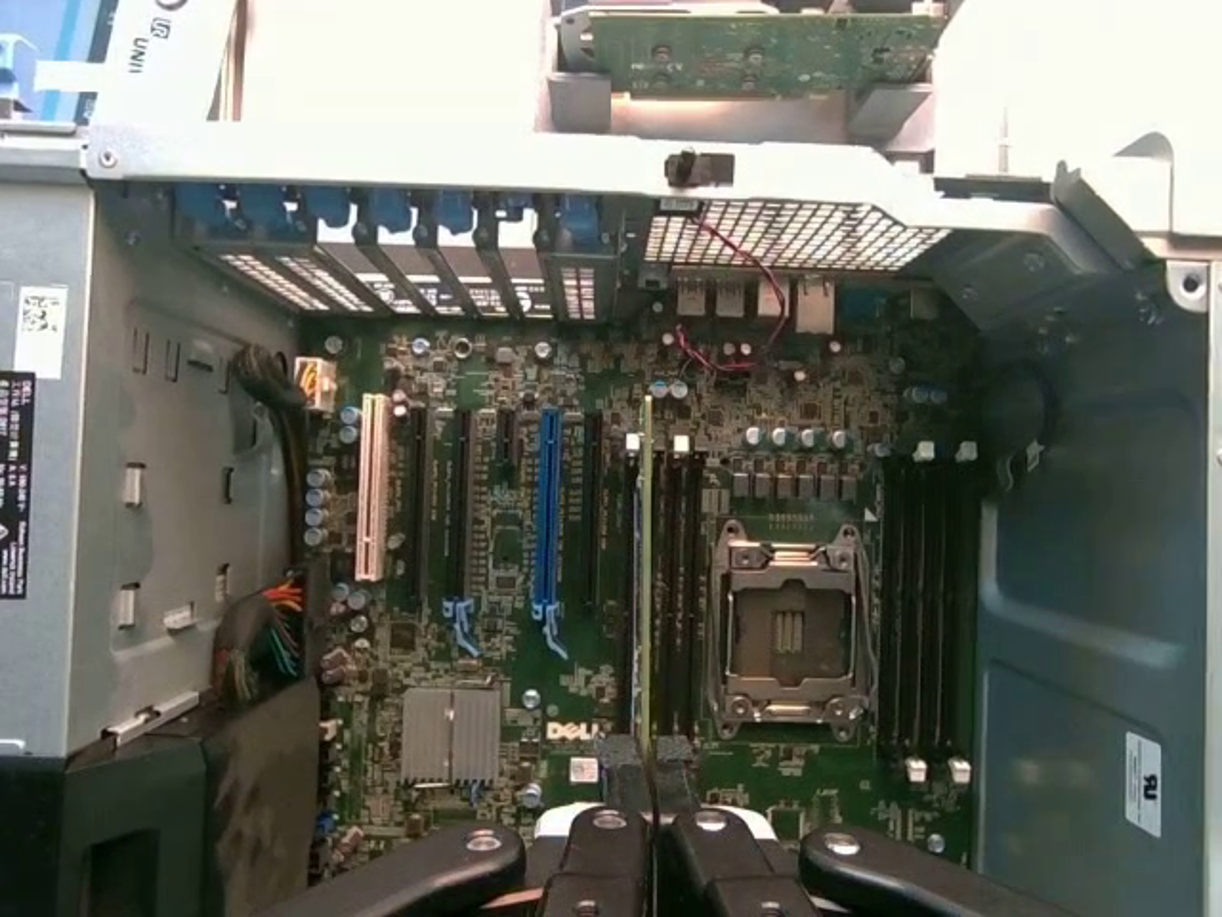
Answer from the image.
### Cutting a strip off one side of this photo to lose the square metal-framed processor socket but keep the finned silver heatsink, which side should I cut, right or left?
right

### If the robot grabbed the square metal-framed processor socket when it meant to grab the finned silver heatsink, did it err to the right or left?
right

